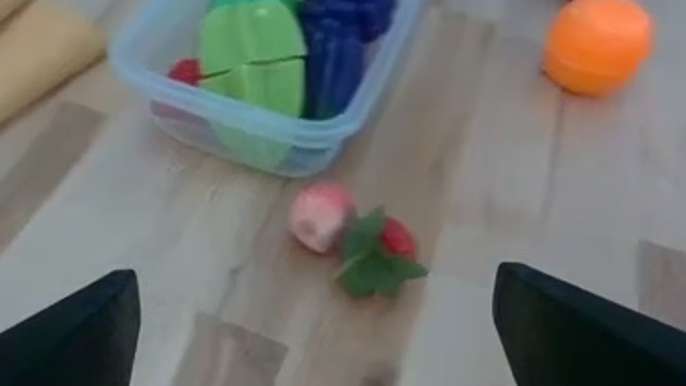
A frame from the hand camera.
**Question:** What's the distance to the spot at pixel (x=472, y=58) from the camera position? Measure in meters. Tell me briefly.
**Answer:** Its depth is about 0.373m.

**Question:** For the spot at pixel (x=435, y=183) and the spot at pixel (x=413, y=45), which is farther from the camera? Tell me briefly.
**Answer:** The spot at pixel (x=413, y=45) is farther.

**Question:** How much distance separates the camera from the spot at pixel (x=50, y=165)? Measure in meters. Tell me briefly.
**Answer:** It's 0.277m away.

**Question:** In this photo, does the spot at pixel (x=672, y=128) lie less than 0.5m from the point the shot was taken from? True or false?
**Answer:** True.

**Question:** distance camera the spot at pixel (x=355, y=294)
Measure in meters. Tell me briefly.
**Answer:** It's roughly 0.254m from the lens.

